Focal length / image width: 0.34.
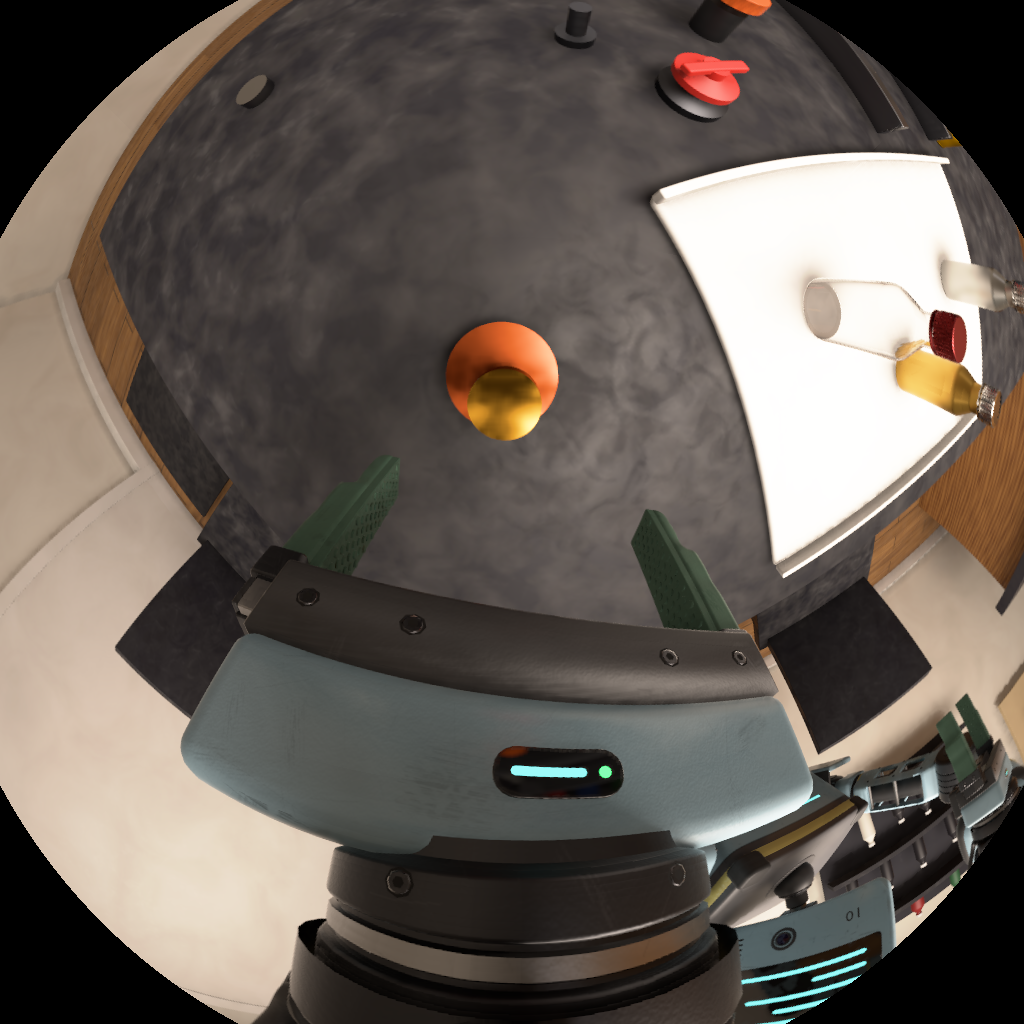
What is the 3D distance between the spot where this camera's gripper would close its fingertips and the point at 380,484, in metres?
0.062

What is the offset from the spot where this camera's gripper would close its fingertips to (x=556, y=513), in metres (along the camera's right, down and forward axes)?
(0.033, 0.006, 0.147)

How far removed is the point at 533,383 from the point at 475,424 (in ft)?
0.153

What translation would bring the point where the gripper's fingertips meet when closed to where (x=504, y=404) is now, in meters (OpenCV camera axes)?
(-0.010, -0.065, 0.064)

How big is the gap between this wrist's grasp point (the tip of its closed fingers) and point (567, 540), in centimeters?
17.0

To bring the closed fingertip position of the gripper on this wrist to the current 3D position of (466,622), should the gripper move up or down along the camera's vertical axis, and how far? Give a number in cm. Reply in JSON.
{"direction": "down", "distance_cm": 2.4}

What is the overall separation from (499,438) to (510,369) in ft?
0.154

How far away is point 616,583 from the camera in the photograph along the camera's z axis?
34.0 centimetres

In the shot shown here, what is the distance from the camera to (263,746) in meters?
0.031

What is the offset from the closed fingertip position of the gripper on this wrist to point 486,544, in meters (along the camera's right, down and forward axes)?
(-0.028, 0.034, 0.166)

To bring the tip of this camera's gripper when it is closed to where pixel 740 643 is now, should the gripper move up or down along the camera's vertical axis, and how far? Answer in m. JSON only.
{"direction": "down", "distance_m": 0.036}

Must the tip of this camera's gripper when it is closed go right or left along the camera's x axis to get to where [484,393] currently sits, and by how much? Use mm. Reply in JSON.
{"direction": "left", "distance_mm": 22}

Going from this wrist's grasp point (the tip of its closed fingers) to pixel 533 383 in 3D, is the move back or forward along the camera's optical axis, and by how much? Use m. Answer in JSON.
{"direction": "forward", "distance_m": 0.057}

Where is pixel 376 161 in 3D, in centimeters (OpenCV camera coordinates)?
(-9.9, -25.7, 15.0)

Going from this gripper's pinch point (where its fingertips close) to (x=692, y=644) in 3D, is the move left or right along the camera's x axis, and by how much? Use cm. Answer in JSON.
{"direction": "right", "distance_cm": 3.5}

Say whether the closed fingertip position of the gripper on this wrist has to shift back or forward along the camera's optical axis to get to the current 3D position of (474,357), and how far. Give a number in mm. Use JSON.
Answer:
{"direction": "forward", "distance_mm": 64}

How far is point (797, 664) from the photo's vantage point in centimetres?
71.3

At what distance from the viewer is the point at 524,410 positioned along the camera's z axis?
21.9 cm

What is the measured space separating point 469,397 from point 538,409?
0.045 meters

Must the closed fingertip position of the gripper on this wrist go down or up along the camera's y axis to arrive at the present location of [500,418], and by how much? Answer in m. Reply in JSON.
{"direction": "up", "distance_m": 0.056}
